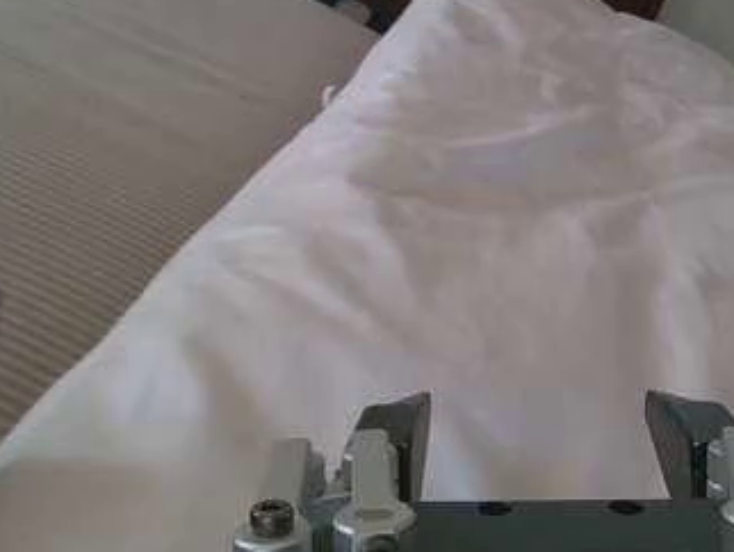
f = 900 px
* **depth of the spot at (x=728, y=183):** 761 millimetres
* **camera range gap the spot at (x=561, y=87) over the spot at (x=329, y=400):** 458 millimetres
* **the spot at (x=616, y=409) depth value:** 412 millimetres
